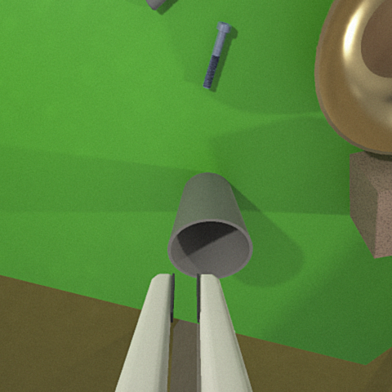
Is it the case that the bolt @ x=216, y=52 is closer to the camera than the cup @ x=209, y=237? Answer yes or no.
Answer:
Yes.
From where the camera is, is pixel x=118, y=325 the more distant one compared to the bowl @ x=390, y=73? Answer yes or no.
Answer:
Yes.
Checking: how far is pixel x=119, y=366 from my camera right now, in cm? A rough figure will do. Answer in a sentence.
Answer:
Relative to the camera, pixel x=119, y=366 sits at a depth of 245 centimetres.
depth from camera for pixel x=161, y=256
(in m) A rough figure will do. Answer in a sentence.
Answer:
Seen from the camera, pixel x=161, y=256 lies at a depth of 0.45 metres.
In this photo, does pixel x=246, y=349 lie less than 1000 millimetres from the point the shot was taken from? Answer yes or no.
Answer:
No.
